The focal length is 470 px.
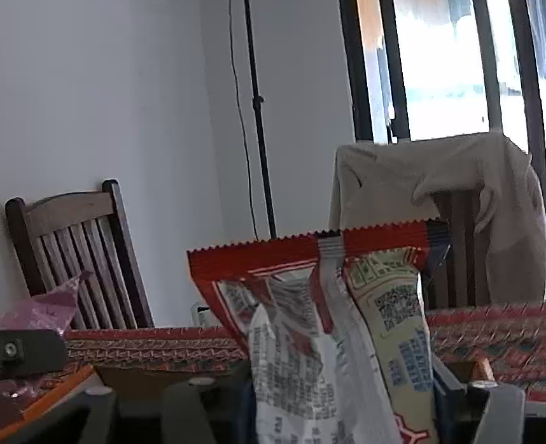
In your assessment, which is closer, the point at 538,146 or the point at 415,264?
the point at 415,264

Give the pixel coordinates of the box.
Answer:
(47, 402)

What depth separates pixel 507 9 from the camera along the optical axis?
5.655 feet

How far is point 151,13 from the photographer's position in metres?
1.498

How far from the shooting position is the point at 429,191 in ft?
3.520

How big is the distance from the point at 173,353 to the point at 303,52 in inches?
61.21

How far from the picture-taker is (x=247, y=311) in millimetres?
137

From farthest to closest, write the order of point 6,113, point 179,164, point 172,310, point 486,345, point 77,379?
1. point 179,164
2. point 172,310
3. point 6,113
4. point 486,345
5. point 77,379

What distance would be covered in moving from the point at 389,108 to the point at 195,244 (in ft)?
3.135

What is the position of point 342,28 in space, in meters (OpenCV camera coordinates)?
(0.265, -0.806, 1.844)

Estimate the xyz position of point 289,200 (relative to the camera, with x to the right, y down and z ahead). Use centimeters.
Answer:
(6.4, -8.7, 190.4)

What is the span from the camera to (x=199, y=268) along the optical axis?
0.152 meters

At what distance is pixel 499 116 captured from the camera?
1.798 meters

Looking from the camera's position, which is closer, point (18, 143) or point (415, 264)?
point (415, 264)

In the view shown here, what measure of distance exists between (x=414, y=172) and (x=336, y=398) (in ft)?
3.423

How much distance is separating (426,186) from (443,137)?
0.132 m

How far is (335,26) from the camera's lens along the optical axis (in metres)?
1.844

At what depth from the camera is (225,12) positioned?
1.864 m
